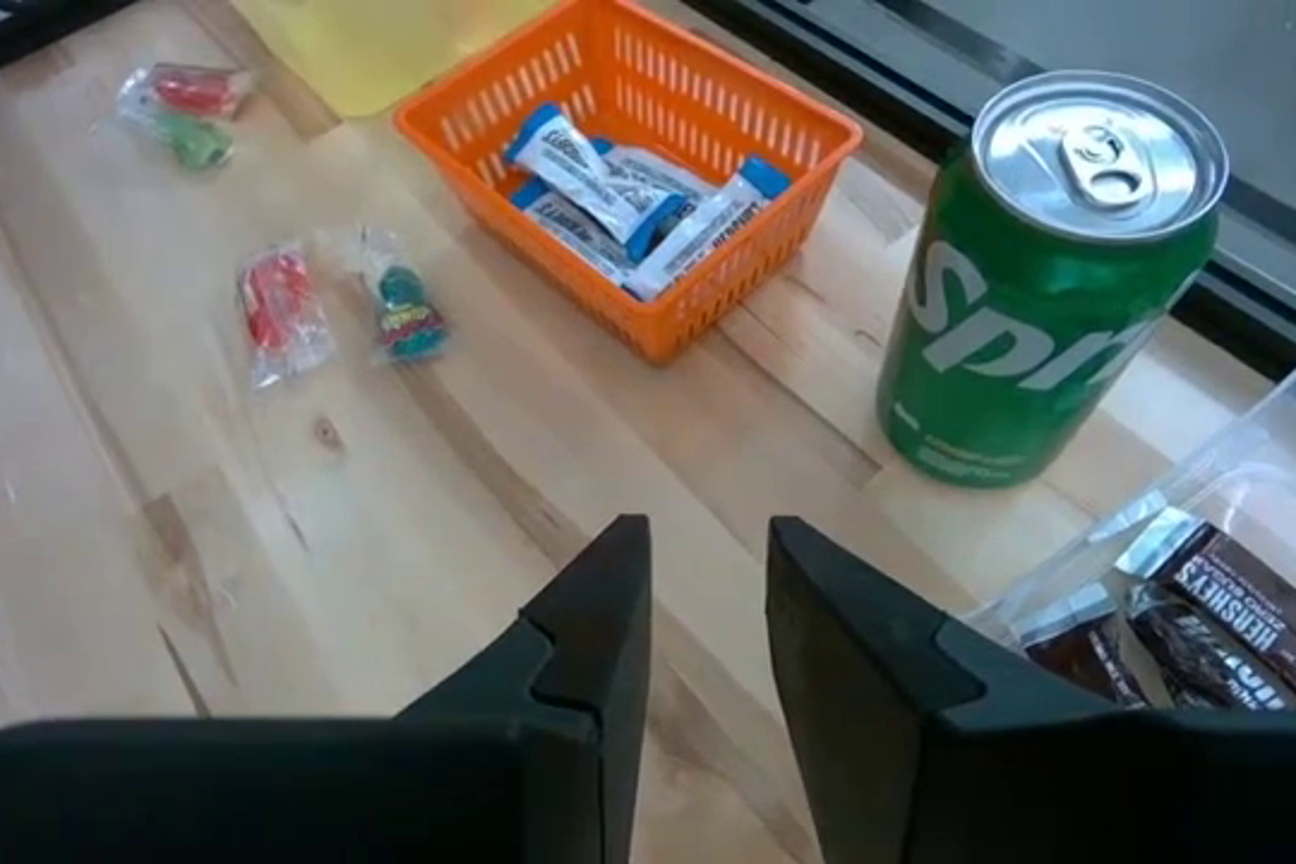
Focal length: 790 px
From the viewpoint of this photo, the orange basket is 14 in away.
Physically, the green soda can is about 5 in in length.
